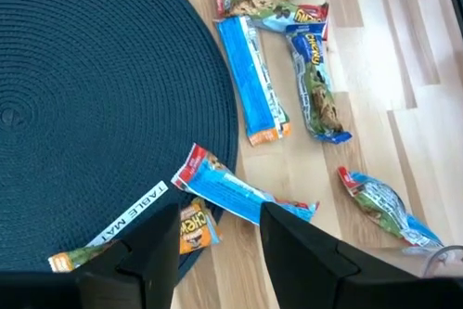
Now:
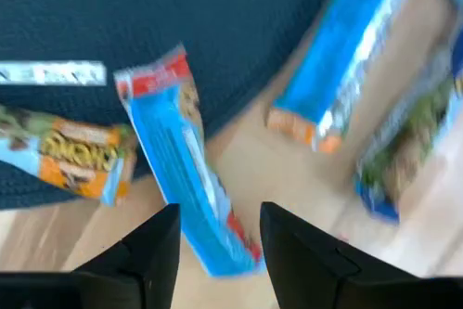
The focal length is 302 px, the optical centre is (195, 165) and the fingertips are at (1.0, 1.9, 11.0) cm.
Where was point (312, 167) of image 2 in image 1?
[290, 146]
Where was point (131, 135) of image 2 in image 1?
[200, 200]
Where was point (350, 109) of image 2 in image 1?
[281, 108]
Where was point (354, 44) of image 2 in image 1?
[257, 82]
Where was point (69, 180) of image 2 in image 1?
[192, 243]
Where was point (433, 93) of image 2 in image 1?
[307, 72]
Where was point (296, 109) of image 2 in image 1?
[260, 128]
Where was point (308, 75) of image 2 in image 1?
[251, 110]
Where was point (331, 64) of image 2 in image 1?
[256, 98]
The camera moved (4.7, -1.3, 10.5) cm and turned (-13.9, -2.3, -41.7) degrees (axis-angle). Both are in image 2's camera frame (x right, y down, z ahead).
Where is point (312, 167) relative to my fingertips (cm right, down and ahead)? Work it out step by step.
In image 1: (290, 146)
Lens distortion: small
Corrected for the turn = (290, 146) rotated by (13.9, 2.3, 41.7) degrees = (318, 152)
Parallax in y = 152 - 167 = -15 px
Pixels from centre = 152 - 165 = -13 px
Depth = (focal length * move down - pixels from centre * move ahead) / parallax = (302 * (-1.3) - (-13) * 10.5) / (-15) = (-392.6 - (-136.5)) / (-15) = -256.1 / (-15) = 17.1 cm
Right of the camera = (x - centre x) * depth / focal length = (312 - 195) * 17.1 / 302 = 6.6 cm
Down from the camera = (y - centre y) * depth / focal length = (167 - 165) * 17.1 / 302 = 0.1 cm
Offset = (right, down, depth) - fingertips = (6.6, 0.1, 17.1) - (1.0, 1.9, 11.0) = (5.6, -1.8, 6.1) cm
Between the fingers? no
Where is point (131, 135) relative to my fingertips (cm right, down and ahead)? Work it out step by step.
In image 1: (200, 200)
Lens distortion: small
Corrected for the turn = (200, 200) rotated by (13.9, 2.3, 41.7) degrees = (212, 131)
Parallax in x = 212 - 131 = 81 px
Pixels from centre = 212 - 195 = 17 px
Depth = (focal length * move right - pixels from centre * move ahead) / parallax = (302 * 4.7 - 17 * 10.5) / 81 = (1419.4 - 178.5) / 81 = 1240.9 / 81 = 15.3 cm
Right of the camera = (x - centre x) * depth / focal length = (131 - 195) * 15.3 / 302 = -3.2 cm
Down from the camera = (y - centre y) * depth / focal length = (135 - 165) * 15.3 / 302 = -1.5 cm
Offset = (right, down, depth) - fingertips = (-3.2, -1.5, 15.3) - (1.0, 1.9, 11.0) = (-4.2, -3.4, 4.3) cm
Between the fingers? no
